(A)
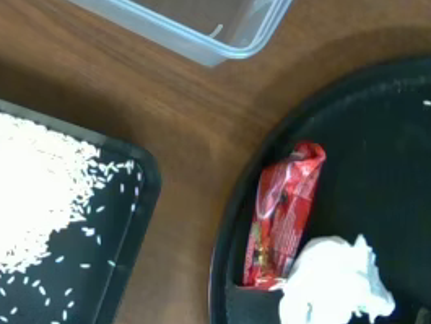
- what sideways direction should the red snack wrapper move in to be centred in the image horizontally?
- Left.
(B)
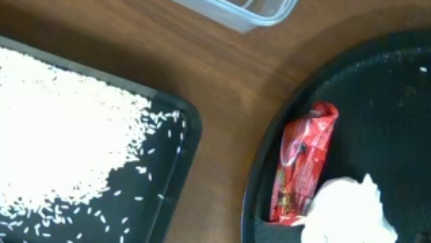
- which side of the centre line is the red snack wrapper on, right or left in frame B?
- Right.
